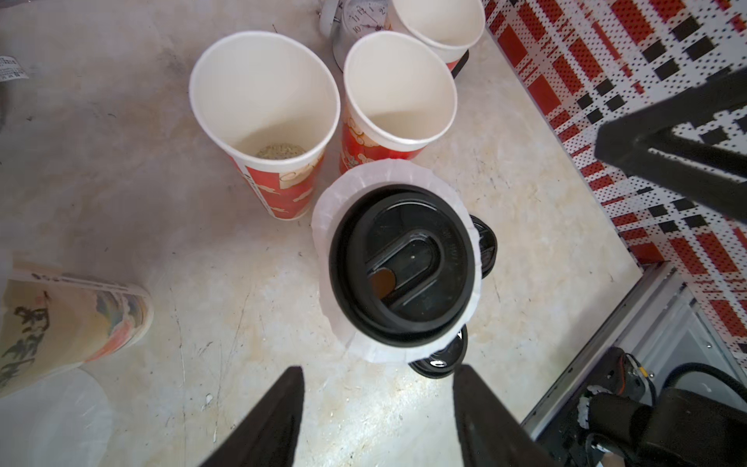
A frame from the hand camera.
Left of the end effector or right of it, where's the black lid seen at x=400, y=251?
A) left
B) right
B)

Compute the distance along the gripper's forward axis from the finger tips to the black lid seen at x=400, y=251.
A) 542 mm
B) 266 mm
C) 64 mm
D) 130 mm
C)

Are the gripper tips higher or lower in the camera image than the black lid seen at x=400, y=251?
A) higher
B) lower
B)

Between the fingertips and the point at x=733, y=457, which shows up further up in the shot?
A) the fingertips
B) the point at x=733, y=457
A)

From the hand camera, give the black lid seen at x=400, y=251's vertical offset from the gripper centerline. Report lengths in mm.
12 mm up

